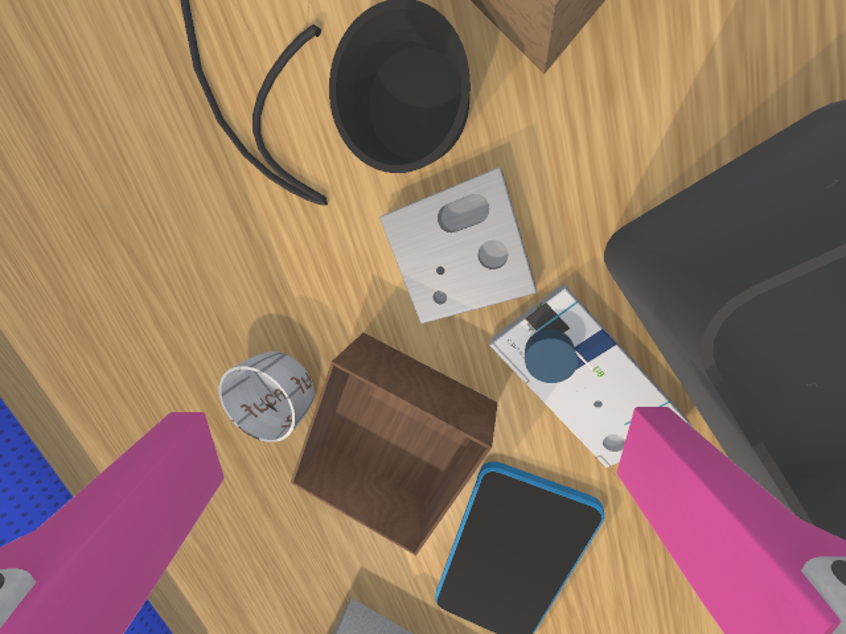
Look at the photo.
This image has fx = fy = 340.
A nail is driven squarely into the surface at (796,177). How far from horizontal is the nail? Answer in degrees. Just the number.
0
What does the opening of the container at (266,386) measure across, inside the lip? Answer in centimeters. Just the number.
5.4
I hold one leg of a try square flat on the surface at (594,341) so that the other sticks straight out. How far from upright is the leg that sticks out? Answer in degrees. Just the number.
0
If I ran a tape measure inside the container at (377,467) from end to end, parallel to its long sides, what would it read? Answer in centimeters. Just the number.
9.9
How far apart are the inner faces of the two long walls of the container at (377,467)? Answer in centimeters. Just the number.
8.8
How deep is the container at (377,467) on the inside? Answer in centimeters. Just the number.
3.7
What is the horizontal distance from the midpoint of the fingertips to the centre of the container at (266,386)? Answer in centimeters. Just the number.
15.4
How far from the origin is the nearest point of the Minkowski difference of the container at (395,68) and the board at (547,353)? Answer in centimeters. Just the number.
8.2
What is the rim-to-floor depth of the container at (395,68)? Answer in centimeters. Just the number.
2.5
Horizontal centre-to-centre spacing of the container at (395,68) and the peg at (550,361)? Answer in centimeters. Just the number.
13.5
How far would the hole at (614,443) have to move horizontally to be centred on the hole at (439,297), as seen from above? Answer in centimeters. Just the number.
12.1
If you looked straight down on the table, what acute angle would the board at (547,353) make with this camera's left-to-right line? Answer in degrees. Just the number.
44
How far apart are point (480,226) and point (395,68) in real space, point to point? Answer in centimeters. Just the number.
8.1
